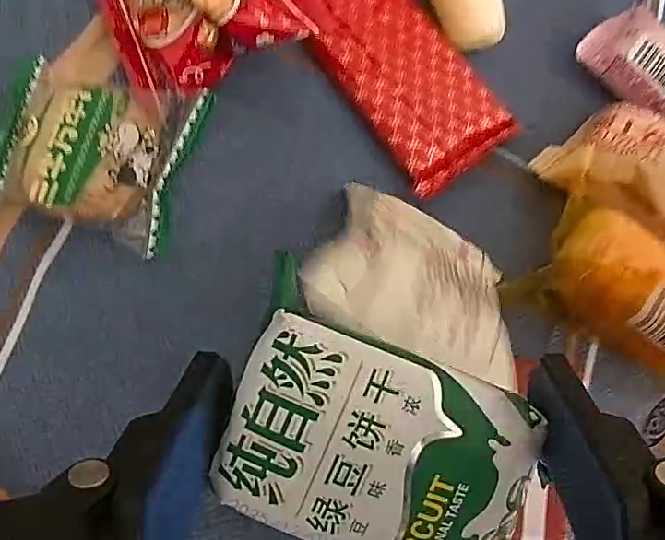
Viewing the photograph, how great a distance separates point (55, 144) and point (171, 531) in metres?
0.140

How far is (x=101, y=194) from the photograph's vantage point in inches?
6.71

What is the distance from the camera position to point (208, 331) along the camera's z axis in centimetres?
18.4

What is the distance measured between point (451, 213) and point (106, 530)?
0.172 metres

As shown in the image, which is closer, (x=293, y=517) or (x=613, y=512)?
(x=613, y=512)

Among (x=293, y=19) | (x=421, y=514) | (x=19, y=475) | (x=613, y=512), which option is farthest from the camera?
(x=293, y=19)

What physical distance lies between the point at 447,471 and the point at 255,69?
0.173 metres

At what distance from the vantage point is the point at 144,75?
19.8 centimetres

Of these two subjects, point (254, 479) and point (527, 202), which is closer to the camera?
point (254, 479)

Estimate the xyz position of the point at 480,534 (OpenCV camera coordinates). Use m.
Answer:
(0.027, 0.051, 0.098)

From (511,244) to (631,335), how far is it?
0.194 feet

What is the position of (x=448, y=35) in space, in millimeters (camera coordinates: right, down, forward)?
(50, -103, 230)

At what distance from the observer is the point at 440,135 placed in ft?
0.688

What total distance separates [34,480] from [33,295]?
0.062 metres

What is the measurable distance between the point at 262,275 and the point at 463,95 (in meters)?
0.109

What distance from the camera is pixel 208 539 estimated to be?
6.45 inches

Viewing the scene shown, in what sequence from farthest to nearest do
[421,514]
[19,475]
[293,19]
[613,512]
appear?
[293,19]
[19,475]
[421,514]
[613,512]

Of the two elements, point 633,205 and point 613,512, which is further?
point 633,205

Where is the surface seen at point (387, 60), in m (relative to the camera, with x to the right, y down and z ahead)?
(0.022, -0.084, 0.217)

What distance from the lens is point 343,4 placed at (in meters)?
0.223

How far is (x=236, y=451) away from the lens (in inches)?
3.98

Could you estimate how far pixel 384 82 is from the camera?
21.4 cm

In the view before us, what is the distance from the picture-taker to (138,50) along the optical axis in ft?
0.649
